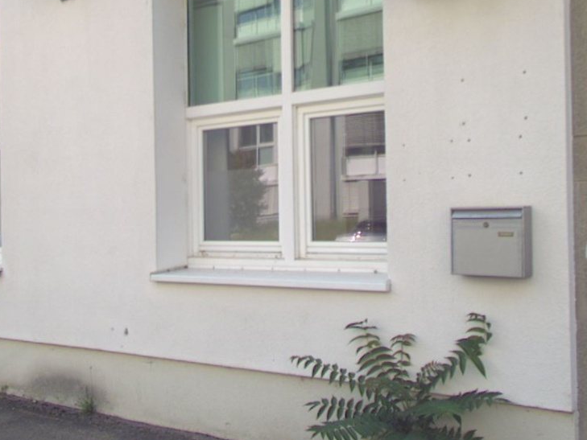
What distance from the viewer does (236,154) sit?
5926mm

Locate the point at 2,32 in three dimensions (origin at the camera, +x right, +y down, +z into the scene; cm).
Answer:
(-268, -167, 716)

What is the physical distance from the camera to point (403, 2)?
4.22 metres

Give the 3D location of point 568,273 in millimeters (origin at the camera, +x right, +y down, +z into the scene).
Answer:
(1233, 236, 3759)

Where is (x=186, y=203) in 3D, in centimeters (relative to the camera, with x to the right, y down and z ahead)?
(-75, -11, 550)

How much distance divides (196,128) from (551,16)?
8.52ft

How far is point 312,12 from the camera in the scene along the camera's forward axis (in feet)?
16.0

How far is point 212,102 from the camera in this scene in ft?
18.5

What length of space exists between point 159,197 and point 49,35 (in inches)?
65.5

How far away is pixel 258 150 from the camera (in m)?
7.27

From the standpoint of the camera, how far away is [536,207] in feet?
12.3

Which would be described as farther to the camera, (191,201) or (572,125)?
(191,201)

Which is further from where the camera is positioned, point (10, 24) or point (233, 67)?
point (10, 24)

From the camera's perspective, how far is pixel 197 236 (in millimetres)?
5553

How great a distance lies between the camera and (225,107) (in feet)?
17.5

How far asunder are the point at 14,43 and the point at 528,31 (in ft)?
13.3

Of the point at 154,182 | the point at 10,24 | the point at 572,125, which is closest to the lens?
the point at 572,125

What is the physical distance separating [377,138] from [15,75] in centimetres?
384

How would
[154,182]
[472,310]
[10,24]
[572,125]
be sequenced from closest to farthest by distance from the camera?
[572,125] < [472,310] < [154,182] < [10,24]

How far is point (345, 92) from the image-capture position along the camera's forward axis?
4786 millimetres

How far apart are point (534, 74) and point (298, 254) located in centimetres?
184

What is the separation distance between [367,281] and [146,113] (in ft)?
6.11

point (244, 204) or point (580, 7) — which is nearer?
point (580, 7)
